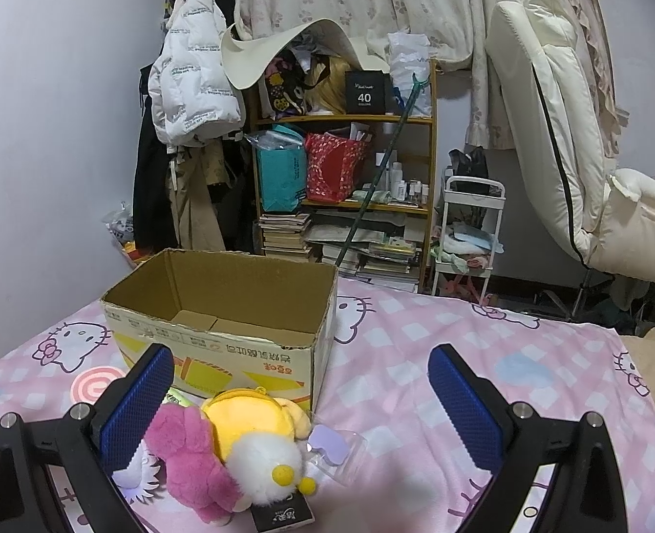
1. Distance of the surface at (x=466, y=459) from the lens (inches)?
9.1 in.
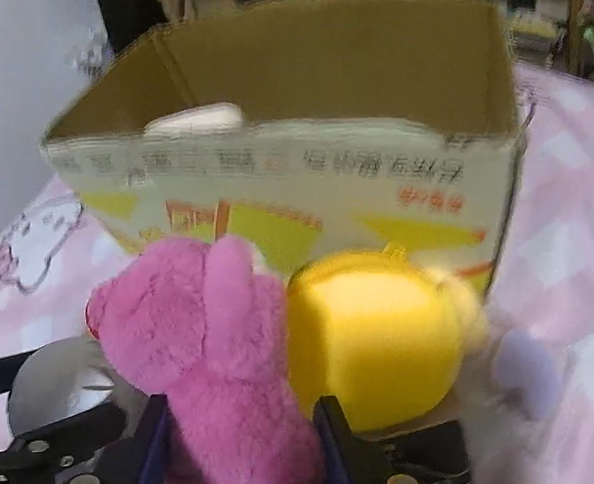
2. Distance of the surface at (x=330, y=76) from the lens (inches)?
10.7 in.
